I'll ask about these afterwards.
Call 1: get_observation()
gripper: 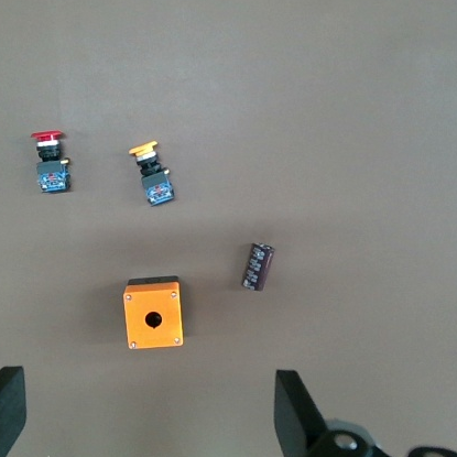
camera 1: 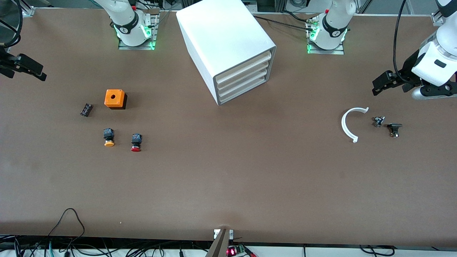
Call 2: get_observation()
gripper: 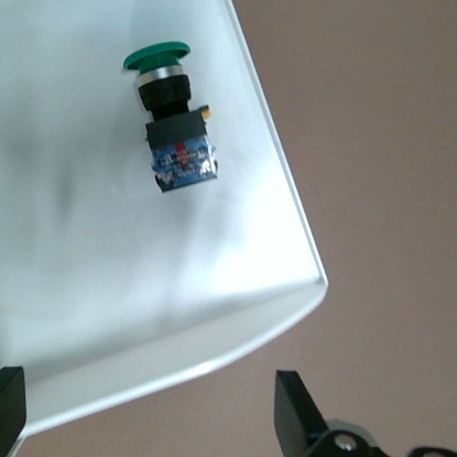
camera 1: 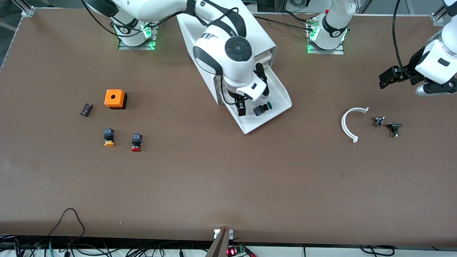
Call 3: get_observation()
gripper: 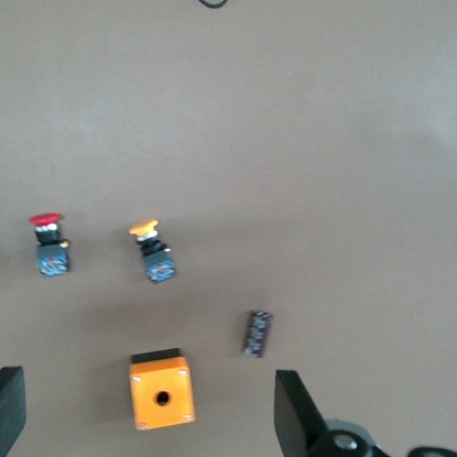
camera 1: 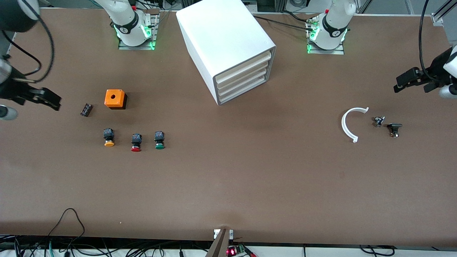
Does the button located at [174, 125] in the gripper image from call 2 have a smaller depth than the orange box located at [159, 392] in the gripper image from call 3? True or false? True.
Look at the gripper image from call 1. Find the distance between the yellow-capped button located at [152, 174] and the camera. 56.0 cm.
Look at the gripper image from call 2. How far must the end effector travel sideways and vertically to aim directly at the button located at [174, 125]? 0.7 cm to the right and 10.7 cm up.
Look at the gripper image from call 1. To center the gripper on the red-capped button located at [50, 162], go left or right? Left.
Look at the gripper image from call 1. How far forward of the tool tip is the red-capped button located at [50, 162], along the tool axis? 40.2 cm.
